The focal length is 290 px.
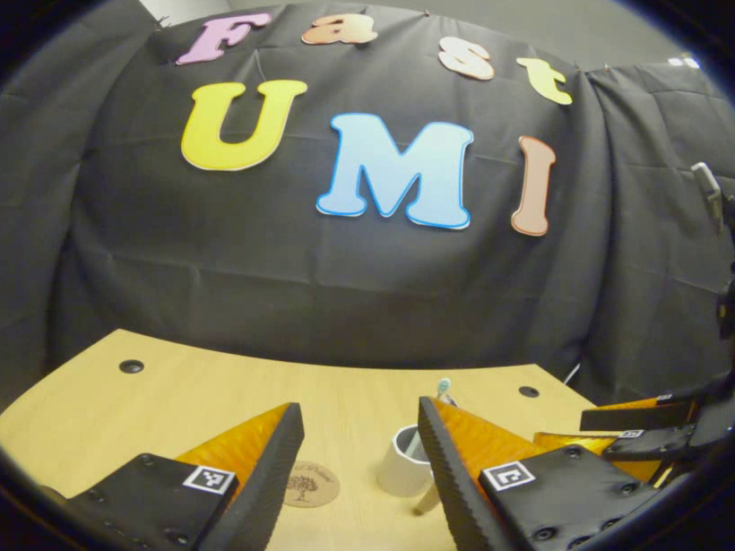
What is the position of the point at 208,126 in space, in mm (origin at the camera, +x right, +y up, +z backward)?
(-475, 511, -657)

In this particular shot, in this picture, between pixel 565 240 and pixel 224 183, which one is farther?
pixel 565 240

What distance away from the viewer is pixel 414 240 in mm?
787

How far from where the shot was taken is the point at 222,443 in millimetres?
89

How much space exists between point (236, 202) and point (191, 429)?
64.1 centimetres

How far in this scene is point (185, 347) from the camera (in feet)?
1.965

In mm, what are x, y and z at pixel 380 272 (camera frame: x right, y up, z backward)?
(36, 8, -786)

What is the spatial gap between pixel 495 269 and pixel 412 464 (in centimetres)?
71.9

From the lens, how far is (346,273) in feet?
2.544

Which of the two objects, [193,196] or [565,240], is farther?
[565,240]

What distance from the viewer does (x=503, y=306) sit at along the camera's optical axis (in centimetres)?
85.1

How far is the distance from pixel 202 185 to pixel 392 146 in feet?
1.845

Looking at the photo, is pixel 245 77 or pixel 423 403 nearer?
pixel 423 403

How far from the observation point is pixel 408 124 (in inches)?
29.62

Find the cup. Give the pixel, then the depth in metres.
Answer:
(403, 467), 0.266 metres

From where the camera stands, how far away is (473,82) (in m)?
0.755

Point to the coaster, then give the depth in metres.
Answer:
(310, 485), 0.285 metres

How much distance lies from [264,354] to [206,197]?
1.773 ft

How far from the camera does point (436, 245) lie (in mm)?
796
